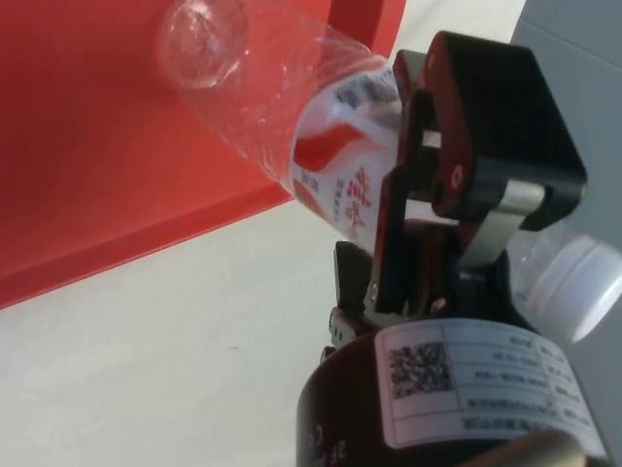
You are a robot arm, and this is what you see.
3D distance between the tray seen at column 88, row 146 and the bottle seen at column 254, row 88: 9.9 centimetres
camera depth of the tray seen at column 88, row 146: 29.9 centimetres
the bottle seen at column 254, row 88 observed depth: 25.7 centimetres
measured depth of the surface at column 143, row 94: 30.2 centimetres
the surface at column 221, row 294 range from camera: 46.4 centimetres
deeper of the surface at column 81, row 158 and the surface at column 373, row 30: the surface at column 373, row 30
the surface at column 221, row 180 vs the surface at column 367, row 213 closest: the surface at column 367, row 213
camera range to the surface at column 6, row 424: 38.6 centimetres
